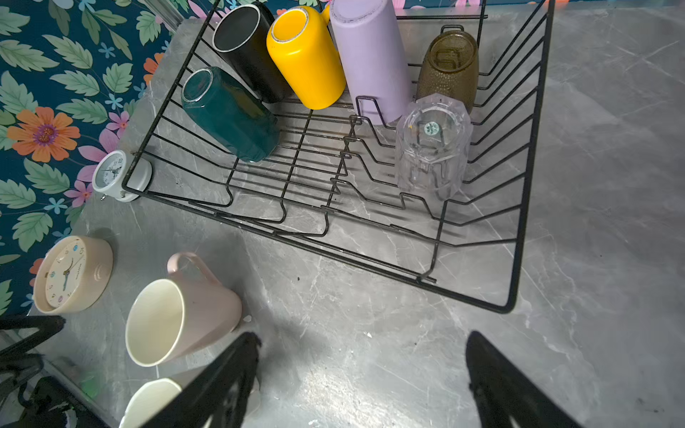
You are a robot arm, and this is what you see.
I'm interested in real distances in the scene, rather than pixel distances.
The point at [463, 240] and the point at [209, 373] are 28.3 cm apart.
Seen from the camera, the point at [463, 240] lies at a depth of 29.3 cm.
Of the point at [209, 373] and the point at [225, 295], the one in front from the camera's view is the point at [209, 373].
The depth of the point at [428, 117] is 22.4 cm.
